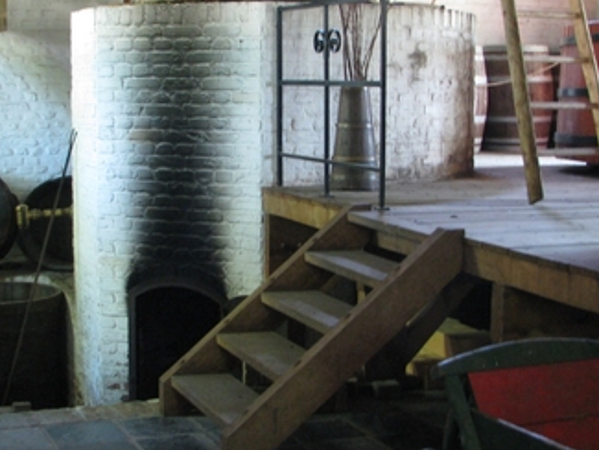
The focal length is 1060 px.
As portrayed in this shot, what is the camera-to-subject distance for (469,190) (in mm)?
5752

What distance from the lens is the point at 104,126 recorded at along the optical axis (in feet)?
20.4

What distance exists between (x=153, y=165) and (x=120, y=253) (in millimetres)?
605

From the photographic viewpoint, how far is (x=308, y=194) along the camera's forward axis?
552 cm

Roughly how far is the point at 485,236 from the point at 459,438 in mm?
1154

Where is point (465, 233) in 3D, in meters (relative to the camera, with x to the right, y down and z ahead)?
(0.65, 0.03, 4.19)

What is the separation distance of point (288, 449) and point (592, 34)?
11.2ft

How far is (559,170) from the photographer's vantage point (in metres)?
6.85

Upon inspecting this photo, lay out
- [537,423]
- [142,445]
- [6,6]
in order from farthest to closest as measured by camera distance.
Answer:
[6,6] > [142,445] > [537,423]

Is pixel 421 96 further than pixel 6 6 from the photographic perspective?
No

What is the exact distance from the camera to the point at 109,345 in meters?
6.55

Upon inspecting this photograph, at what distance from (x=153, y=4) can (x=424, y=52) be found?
1.60 meters

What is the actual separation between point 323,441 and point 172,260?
2272 millimetres

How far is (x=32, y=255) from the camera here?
872 centimetres

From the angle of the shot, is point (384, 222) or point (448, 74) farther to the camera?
point (448, 74)

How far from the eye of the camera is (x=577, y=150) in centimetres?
516

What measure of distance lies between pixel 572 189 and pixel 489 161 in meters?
2.12

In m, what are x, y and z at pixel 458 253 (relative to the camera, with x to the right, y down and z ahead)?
(0.61, 0.11, 4.14)

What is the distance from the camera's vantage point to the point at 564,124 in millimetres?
6461

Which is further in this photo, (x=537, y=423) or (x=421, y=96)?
(x=421, y=96)

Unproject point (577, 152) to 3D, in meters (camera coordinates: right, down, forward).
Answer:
(1.33, -0.35, 5.13)

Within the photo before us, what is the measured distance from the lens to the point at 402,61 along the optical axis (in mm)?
6137

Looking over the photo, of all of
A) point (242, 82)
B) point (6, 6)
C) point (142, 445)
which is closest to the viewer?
point (142, 445)
